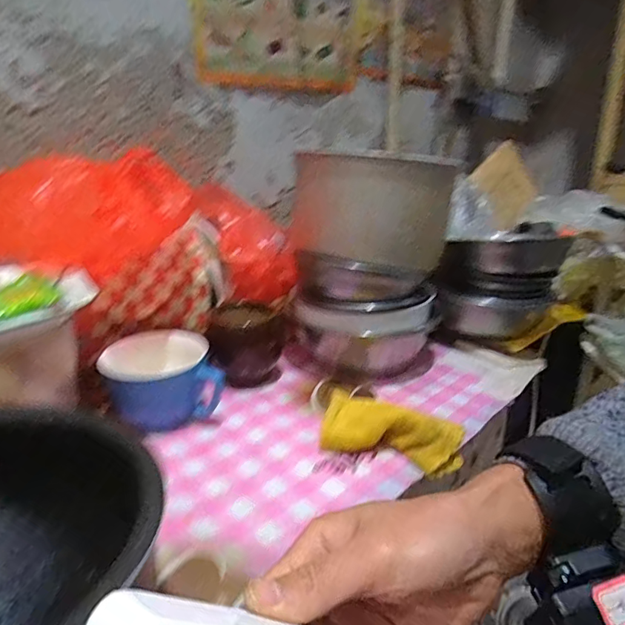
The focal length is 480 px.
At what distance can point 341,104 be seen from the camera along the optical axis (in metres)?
1.165

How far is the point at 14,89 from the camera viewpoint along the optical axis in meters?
0.696

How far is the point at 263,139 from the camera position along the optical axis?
40.65 inches

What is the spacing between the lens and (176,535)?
0.395 meters

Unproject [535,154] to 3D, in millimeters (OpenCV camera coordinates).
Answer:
(823, -584, 1764)

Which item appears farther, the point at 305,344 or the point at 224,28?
the point at 224,28

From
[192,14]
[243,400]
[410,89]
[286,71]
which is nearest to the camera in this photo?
[243,400]

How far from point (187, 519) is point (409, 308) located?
14.17 inches

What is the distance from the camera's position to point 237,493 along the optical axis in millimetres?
449

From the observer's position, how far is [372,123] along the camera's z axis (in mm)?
1217

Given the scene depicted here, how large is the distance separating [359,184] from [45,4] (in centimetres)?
55.4

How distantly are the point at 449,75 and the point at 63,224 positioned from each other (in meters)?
1.290

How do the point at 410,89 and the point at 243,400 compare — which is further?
the point at 410,89

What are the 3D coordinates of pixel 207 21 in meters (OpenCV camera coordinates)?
(-0.195, -0.540, 0.885)

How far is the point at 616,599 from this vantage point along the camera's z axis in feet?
0.719

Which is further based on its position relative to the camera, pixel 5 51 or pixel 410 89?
pixel 410 89

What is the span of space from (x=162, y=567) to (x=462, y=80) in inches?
60.26

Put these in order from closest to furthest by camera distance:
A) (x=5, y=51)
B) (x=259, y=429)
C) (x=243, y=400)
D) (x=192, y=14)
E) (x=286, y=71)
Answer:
(x=259, y=429)
(x=243, y=400)
(x=5, y=51)
(x=192, y=14)
(x=286, y=71)

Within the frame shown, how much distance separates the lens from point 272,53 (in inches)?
39.14

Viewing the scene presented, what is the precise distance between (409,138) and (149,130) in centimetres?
84.3

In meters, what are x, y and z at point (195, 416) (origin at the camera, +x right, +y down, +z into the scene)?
(-0.136, 0.121, 0.553)

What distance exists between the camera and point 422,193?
566 mm

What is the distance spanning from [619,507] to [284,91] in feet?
3.323
